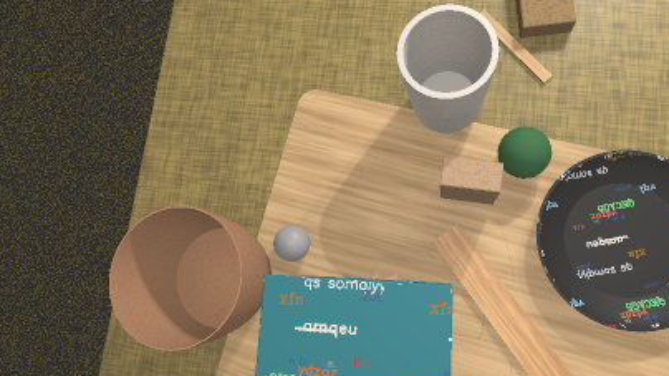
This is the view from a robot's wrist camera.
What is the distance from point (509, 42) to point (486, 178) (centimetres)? 14.1 cm
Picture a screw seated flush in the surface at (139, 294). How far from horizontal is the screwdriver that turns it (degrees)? 3 deg
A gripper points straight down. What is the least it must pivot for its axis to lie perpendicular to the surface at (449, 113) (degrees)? 87 deg
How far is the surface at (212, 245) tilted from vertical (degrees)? 90 deg
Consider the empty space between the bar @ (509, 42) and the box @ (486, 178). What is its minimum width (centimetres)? 9.0 cm
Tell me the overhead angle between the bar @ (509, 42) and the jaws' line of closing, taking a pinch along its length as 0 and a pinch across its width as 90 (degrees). 52 deg
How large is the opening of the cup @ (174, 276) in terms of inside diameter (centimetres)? 9.6 cm
